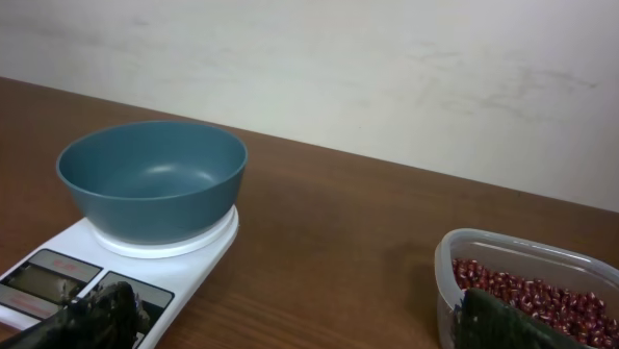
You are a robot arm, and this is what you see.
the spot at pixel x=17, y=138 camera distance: 534 mm
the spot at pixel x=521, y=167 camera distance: 568 mm
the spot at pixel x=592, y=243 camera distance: 465 mm
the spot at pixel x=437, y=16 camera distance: 511 mm
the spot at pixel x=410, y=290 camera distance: 347 mm
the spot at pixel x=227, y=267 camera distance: 342 mm
